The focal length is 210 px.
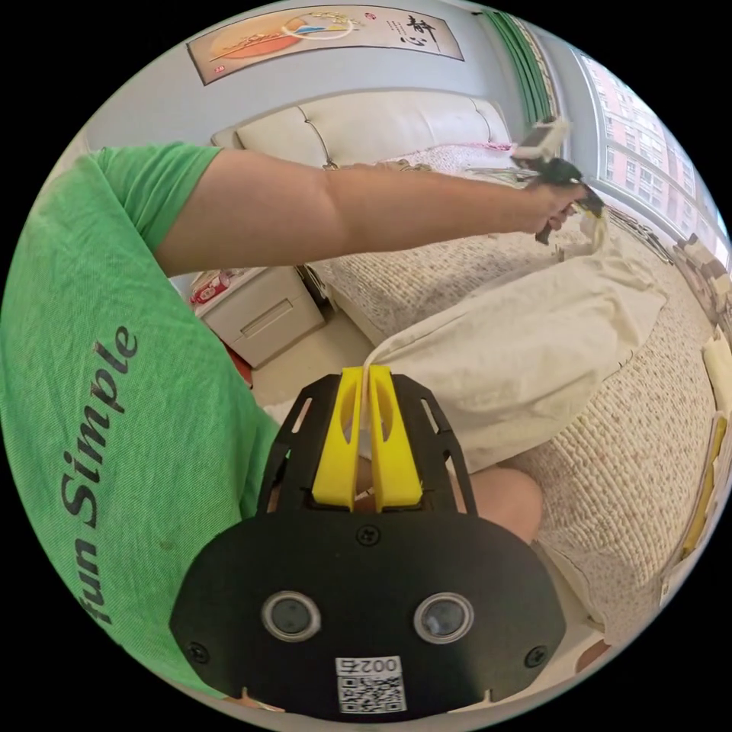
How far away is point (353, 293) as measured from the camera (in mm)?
692

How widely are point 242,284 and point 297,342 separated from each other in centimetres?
58.8

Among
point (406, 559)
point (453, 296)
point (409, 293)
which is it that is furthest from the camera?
point (409, 293)

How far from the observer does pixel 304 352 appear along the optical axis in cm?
142.1

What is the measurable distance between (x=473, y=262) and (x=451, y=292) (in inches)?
5.00

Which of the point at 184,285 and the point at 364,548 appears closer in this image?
the point at 364,548

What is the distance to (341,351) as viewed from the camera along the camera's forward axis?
1340 mm

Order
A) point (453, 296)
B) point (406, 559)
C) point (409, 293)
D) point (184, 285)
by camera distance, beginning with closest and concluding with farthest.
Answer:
1. point (406, 559)
2. point (453, 296)
3. point (409, 293)
4. point (184, 285)

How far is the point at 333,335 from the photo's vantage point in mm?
1428

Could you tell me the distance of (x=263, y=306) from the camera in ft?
3.826

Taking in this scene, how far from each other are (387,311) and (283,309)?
944 millimetres

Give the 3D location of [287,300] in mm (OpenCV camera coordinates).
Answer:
(-501, -438, 1217)

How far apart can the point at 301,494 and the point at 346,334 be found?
1.376 metres

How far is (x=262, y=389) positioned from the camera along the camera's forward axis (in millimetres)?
1364

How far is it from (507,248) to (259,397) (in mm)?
1496

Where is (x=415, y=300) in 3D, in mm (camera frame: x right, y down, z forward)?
(102, -156, 451)

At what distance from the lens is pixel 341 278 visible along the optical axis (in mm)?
729

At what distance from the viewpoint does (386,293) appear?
0.519 meters

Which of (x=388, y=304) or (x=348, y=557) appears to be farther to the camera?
(x=388, y=304)

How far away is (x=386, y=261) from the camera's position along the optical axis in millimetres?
532

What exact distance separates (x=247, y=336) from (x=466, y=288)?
130.0 cm

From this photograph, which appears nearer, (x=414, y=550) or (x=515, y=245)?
(x=414, y=550)

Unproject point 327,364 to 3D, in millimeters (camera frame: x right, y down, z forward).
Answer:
(-258, -48, 1320)
